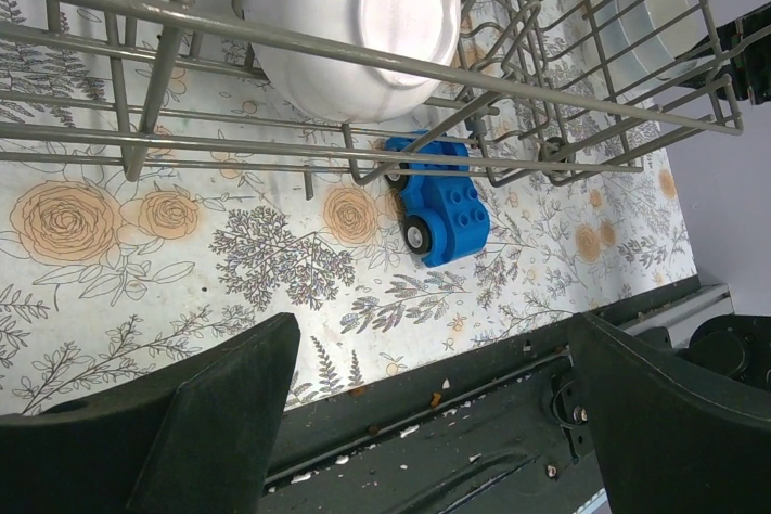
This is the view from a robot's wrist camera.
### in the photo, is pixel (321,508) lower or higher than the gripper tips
Pixel (321,508) is lower in the photo.

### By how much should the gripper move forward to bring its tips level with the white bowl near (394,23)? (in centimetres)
Estimated 13.3 cm.

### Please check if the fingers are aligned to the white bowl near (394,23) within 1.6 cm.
No

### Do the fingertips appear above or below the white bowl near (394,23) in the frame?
The fingertips appear below the white bowl near (394,23) in the frame.

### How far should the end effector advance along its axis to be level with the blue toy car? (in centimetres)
I'd say 13.7 cm.

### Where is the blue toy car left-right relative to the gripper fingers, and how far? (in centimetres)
Just about 0.4 cm to the right.

